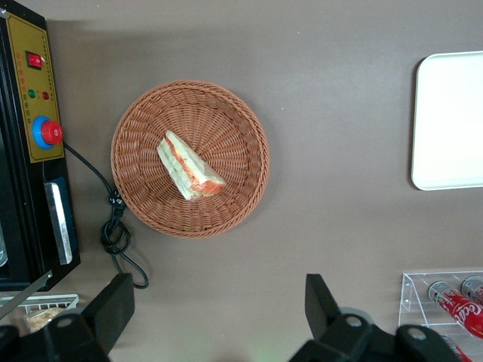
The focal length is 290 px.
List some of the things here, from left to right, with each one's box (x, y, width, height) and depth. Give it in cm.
1. white wire rack: [0, 294, 79, 20], 63.7 cm
2. black toaster oven: [0, 0, 80, 290], 49.1 cm
3. wrapped bread: [26, 307, 40, 26], 62.3 cm
4. brown wicker basket: [111, 81, 158, 157], 56.4 cm
5. wrapped sandwich: [157, 130, 69, 71], 48.0 cm
6. clear plastic bin: [398, 271, 85, 91], 66.7 cm
7. white rectangular tray: [412, 51, 71, 139], 59.3 cm
8. red soda can: [428, 281, 55, 58], 56.9 cm

